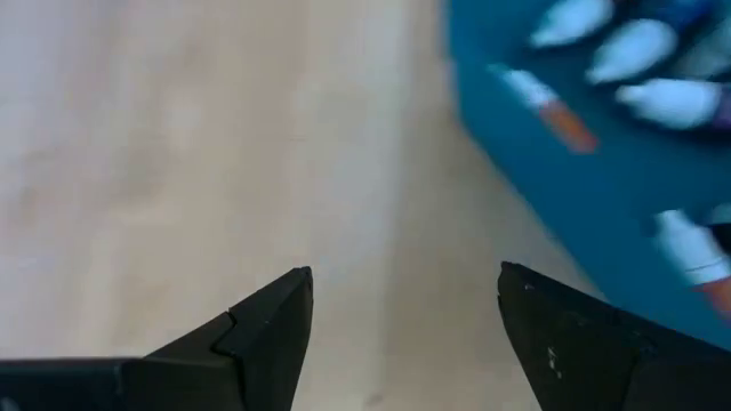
Operator: Which direction, right or left, gets the tiny white-capped bottle at pixel (x=575, y=17) over to the small bottle at pixel (x=687, y=104)?
Robot: right
Operator: The tiny white-capped bottle at pixel (x=575, y=17) won't move. To reach it, does the small bottle at pixel (x=687, y=104) go up or down in the image?
Robot: up
Operator: So if the arm pushes the gripper 2 cm forward, do the fingertips end up past the small bottle at pixel (x=687, y=104) or not? Yes or no?
Robot: no
